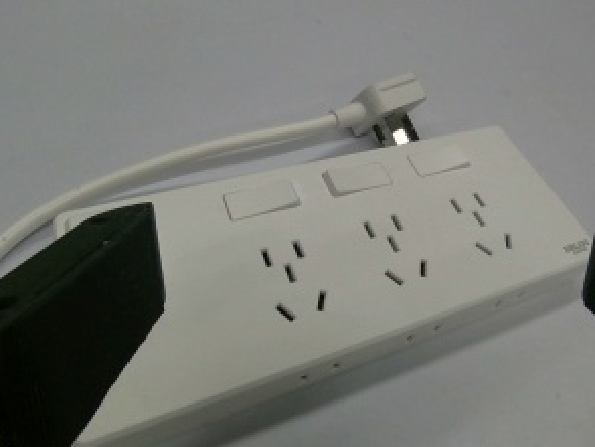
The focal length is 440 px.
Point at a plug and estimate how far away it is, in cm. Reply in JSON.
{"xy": [393, 96], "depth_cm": 22.2}
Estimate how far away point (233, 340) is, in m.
0.148
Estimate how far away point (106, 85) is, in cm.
24.0
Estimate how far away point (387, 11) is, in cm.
32.9
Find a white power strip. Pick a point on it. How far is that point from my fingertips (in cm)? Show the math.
Where the fingertips would meet: at (381, 243), depth: about 11.4 cm
White power strip: at (338, 255), depth: about 17.2 cm
Forward = object depth - fingertip depth = 17.2 - 11.4 = 5.8 cm
Right of the fingertips: about -1.2 cm
Down from the fingertips: about 0.9 cm
Straight-line distance = sqrt(forward^2 + right^2 + down^2) = sqrt(5.8^2 + (-1.2)^2 + 0.9^2) = 6.0 cm
